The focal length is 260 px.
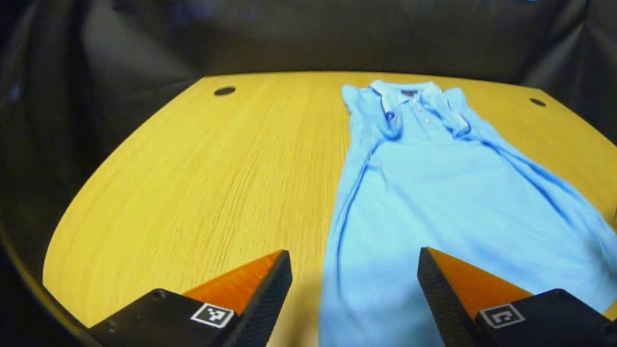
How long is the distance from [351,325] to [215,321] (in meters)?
0.130

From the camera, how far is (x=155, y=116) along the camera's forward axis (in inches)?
17.38

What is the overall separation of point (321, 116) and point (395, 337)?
35.9 centimetres

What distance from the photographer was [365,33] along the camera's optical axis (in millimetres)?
506

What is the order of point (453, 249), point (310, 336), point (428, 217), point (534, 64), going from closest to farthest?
point (310, 336) → point (453, 249) → point (428, 217) → point (534, 64)

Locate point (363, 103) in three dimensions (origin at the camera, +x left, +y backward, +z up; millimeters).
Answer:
(-94, -416, 137)

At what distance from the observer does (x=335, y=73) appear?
574 millimetres

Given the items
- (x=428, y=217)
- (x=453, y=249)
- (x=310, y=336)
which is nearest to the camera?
(x=310, y=336)

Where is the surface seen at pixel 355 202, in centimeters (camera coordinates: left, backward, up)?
(-4.8, -25.6, -3.5)

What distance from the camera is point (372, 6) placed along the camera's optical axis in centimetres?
45.0

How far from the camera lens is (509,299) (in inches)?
2.64

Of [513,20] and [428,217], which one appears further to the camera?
[513,20]

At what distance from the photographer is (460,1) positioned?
0.395m

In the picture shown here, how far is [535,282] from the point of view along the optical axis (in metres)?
0.143

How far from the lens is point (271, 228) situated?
0.778 feet

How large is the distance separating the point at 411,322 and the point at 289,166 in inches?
9.10

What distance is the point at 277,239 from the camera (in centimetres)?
22.7

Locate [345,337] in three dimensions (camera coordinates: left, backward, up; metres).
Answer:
(-0.019, -0.151, -0.141)

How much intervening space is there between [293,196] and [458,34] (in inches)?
24.03

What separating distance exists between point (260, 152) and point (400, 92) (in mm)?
322

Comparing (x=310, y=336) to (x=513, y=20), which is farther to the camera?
(x=513, y=20)

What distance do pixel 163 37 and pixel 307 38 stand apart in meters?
0.415
